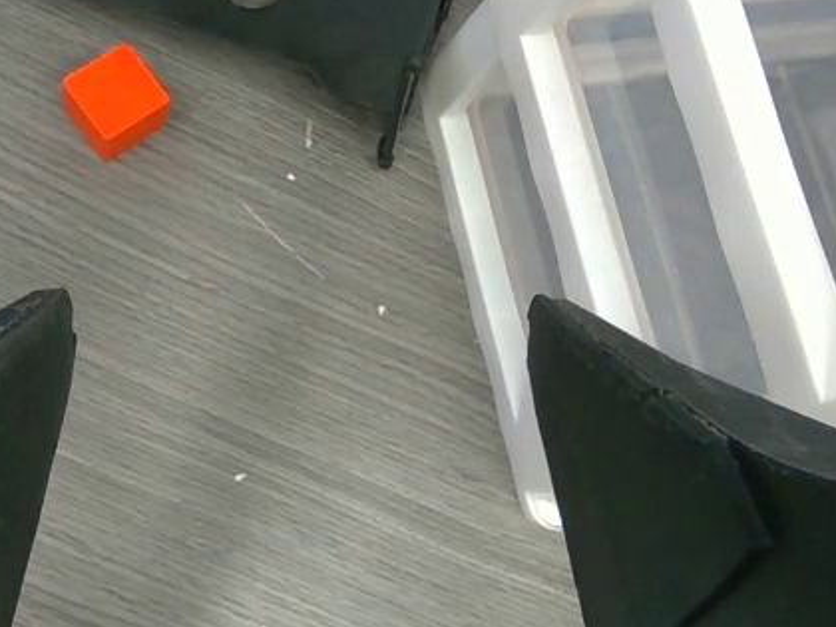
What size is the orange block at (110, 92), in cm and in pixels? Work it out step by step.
Actual size ≈ 2.8 cm
Edge pixels: (89, 64), (144, 138)
Size in pixels = sqrt((144 - 89)^2 + (138 - 64)^2) = 92 px
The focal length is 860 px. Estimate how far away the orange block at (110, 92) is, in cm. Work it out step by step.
Distance from the camera = focal length * actual size / size in pixels = 860 * 2.8 / 92 = 26.2 cm
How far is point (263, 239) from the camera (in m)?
0.29
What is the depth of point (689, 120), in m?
0.18
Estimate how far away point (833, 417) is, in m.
0.16
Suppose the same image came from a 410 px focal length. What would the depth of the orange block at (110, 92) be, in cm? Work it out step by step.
Distance from the camera = focal length * actual size / size in pixels = 410 * 2.8 / 92 = 12.5 cm
